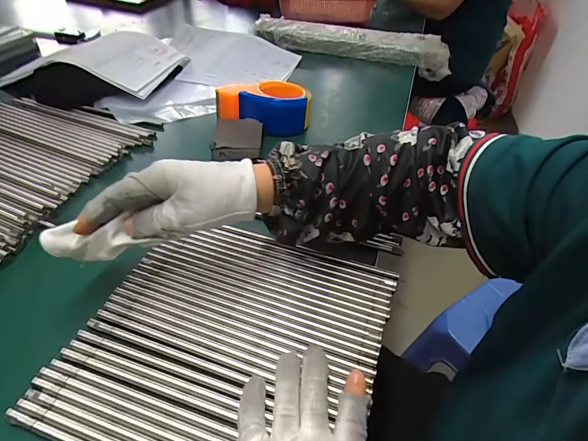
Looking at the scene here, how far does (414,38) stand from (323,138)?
0.39 m

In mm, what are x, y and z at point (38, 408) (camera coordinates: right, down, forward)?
(-186, 137, 262)

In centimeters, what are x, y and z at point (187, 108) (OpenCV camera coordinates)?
(-18.8, -19.8, 63.2)

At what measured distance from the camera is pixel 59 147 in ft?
1.64

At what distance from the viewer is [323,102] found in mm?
653

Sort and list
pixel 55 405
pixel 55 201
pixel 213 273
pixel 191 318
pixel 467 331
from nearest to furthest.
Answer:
1. pixel 55 405
2. pixel 191 318
3. pixel 213 273
4. pixel 55 201
5. pixel 467 331

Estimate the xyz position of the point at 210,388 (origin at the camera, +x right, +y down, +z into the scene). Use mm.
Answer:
(-65, 131, 280)

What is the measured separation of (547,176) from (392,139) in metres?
0.12

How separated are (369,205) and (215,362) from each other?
0.18 m

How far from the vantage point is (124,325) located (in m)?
0.32

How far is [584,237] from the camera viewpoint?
0.687 feet

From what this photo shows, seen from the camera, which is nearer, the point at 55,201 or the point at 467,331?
the point at 55,201

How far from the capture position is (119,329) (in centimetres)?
31.3

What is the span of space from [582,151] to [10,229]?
502mm

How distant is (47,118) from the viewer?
549 mm

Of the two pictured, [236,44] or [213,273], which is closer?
[213,273]

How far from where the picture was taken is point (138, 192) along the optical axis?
0.877 feet

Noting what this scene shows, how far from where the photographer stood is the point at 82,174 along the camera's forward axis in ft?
1.51

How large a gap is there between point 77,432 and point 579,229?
0.36 m

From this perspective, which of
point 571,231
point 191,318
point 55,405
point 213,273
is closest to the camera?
point 571,231

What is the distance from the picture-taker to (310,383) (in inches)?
10.61

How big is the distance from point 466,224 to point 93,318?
33.1 cm

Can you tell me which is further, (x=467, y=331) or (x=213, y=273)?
(x=467, y=331)
